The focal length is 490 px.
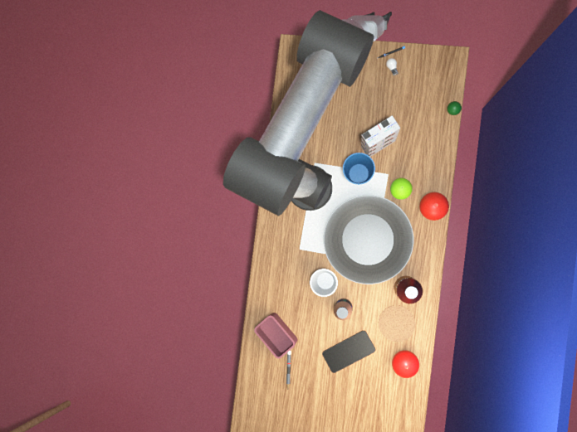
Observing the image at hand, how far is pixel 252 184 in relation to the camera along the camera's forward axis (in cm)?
83.2

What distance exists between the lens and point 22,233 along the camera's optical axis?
7.535 feet

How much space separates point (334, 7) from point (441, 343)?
1.496 meters

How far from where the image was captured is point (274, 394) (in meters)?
1.457

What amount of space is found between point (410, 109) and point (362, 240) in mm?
408

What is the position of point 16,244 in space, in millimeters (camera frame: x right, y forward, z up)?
(-1263, 2298, -131)

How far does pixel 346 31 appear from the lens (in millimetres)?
884

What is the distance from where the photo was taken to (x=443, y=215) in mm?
1363

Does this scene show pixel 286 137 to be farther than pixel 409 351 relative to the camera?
No

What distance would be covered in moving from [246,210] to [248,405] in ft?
2.984

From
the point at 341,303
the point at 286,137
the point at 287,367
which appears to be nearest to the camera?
the point at 286,137

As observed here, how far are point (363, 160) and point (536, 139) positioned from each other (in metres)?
0.462

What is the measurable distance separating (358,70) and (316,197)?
420 mm

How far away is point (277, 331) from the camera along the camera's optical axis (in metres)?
1.462

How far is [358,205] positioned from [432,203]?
209mm

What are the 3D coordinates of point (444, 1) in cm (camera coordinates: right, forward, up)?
(65.5, 208.6, 90.2)

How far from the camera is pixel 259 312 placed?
147.6cm

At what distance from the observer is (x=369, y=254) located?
143.6 cm

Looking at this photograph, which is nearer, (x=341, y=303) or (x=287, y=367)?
(x=341, y=303)

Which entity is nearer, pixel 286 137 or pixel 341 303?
pixel 286 137

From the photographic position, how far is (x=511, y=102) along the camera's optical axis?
1610 millimetres

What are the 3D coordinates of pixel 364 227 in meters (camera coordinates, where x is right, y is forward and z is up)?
(0.223, 1.442, -0.034)

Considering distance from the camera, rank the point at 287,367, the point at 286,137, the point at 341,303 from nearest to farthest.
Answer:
1. the point at 286,137
2. the point at 341,303
3. the point at 287,367
